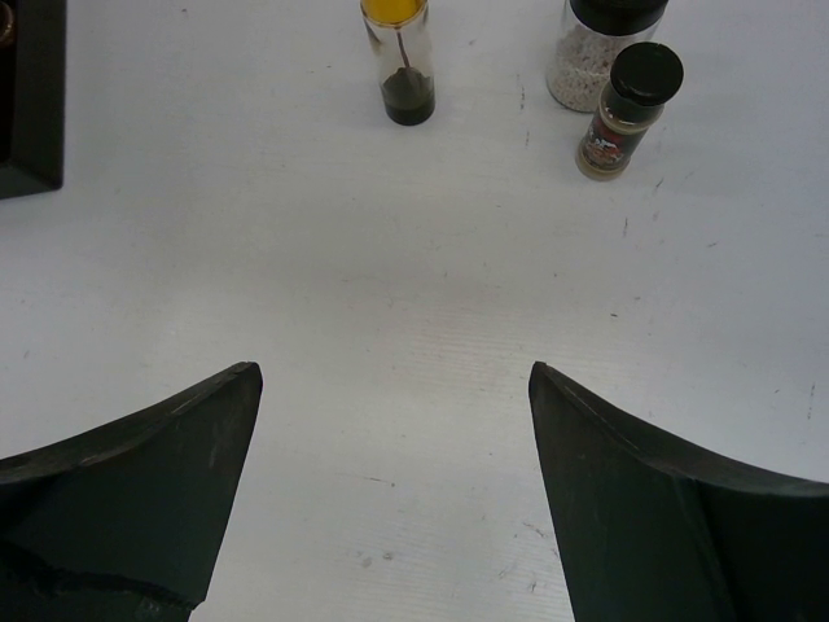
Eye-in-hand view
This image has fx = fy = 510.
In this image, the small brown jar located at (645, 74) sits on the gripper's right.
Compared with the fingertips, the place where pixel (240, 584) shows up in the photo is lower.
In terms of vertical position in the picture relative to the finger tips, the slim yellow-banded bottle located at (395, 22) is further up.
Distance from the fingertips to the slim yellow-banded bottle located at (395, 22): 0.253m.
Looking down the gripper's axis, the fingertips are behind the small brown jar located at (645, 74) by 0.215m.
